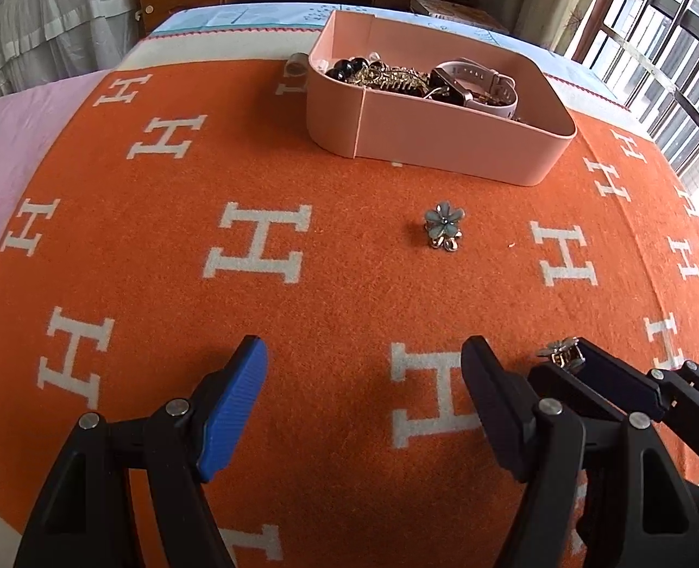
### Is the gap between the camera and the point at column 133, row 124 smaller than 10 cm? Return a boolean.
False

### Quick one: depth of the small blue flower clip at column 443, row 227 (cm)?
Maybe 15.9 cm.

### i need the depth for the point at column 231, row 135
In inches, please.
Its depth is about 7.4 in.

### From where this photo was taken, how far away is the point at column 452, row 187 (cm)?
18.5 cm or so.

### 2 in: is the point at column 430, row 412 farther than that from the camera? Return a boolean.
True

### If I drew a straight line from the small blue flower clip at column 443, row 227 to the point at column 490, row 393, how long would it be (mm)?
Around 93 mm.

